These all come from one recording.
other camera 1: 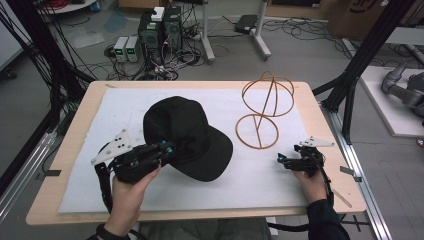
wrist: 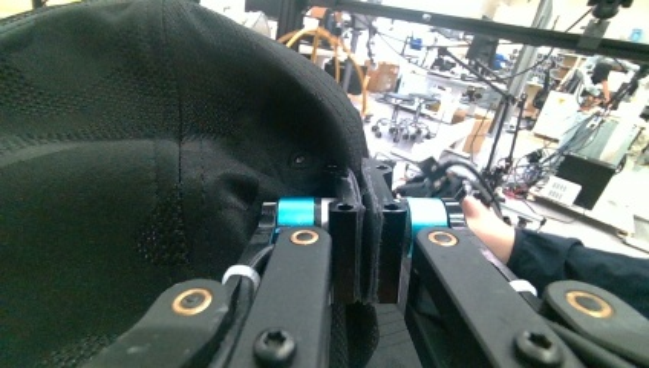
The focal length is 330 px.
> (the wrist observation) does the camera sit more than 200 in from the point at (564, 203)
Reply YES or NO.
NO.
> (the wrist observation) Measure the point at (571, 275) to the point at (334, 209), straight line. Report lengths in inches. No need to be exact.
17 in.
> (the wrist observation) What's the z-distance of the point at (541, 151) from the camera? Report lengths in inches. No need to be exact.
106 in.
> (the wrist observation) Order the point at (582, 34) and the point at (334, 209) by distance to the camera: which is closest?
The point at (334, 209).
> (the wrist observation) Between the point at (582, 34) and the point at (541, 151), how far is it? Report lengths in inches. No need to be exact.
85 in.
